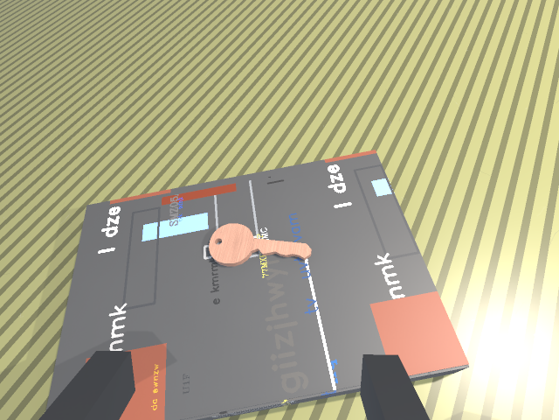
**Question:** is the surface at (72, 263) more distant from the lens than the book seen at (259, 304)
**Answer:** yes

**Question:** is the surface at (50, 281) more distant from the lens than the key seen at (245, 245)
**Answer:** yes

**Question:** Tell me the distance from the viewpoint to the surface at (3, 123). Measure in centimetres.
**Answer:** 30.2 cm

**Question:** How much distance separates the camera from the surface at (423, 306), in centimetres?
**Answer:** 15.8 cm

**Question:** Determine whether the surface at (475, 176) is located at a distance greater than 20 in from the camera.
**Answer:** no

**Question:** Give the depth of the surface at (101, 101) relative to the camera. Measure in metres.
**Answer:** 0.305 m

